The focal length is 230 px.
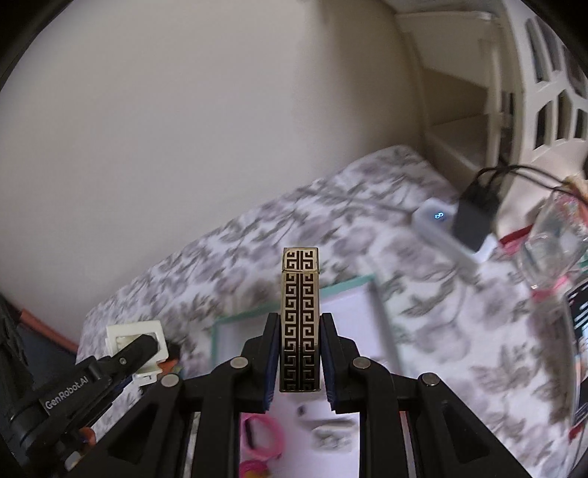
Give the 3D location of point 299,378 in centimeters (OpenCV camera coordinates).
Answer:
(0.2, 6.5, 9.4)

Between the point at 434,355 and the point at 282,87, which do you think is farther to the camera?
the point at 282,87

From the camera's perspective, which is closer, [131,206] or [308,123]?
[308,123]

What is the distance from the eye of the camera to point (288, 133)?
406mm

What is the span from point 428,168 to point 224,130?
38.0 cm

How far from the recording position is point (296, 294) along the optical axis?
0.117m

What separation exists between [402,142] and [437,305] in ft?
1.235

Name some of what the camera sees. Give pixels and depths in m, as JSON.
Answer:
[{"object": "tray", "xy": [252, 313], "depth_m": 0.289}, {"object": "pink wristband", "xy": [263, 438], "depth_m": 0.192}, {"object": "white power strip", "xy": [442, 228], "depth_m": 0.242}]

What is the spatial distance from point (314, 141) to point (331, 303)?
0.311 metres

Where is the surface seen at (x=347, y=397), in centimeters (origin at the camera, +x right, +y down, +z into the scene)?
(1.8, 5.2, 6.1)

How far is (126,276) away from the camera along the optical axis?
0.567 metres

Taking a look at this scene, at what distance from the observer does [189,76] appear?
29.6 centimetres

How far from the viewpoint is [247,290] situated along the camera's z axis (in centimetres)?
34.8

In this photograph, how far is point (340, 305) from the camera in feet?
0.881

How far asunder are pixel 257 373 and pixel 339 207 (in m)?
0.333

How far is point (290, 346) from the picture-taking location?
0.101 m

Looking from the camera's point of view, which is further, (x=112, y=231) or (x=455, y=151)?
(x=112, y=231)

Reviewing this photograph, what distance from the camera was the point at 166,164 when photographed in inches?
15.70
